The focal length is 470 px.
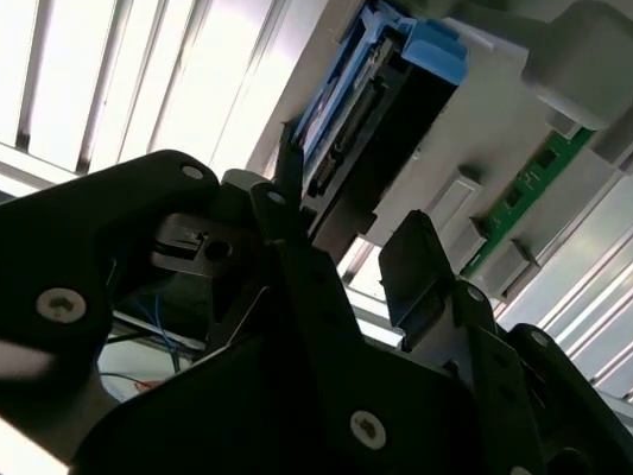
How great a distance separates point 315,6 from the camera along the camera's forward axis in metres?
0.259

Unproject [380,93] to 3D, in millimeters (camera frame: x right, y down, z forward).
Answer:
(18, -40, 129)

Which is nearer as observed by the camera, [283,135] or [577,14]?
[577,14]

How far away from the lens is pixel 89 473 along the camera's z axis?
0.176 feet

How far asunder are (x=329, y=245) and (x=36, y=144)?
0.818 ft

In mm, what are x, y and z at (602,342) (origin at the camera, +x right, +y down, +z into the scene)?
(232, 85, 377)

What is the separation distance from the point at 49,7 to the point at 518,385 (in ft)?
0.991

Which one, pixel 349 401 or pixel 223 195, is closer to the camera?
pixel 349 401

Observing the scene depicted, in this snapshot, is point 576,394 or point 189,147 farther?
point 189,147

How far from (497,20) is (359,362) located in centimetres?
16.8

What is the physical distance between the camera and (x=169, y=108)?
0.291 m

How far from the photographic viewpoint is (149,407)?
0.205 feet

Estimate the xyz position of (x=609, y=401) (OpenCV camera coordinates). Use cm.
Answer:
(25.9, 14.5, 41.1)

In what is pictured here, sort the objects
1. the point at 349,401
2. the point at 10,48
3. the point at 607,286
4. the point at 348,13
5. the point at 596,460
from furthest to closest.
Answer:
the point at 607,286 → the point at 10,48 → the point at 348,13 → the point at 596,460 → the point at 349,401

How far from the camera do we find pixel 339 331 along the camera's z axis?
0.262ft

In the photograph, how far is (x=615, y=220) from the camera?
32.0 centimetres

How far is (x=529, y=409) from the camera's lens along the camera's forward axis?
8.4cm

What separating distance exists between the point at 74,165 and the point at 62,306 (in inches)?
11.14

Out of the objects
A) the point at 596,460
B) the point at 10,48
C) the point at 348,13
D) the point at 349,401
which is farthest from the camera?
the point at 10,48

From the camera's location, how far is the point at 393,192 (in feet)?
0.996

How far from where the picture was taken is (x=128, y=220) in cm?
8.7

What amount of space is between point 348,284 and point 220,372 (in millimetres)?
286

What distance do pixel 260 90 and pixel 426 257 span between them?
0.189m
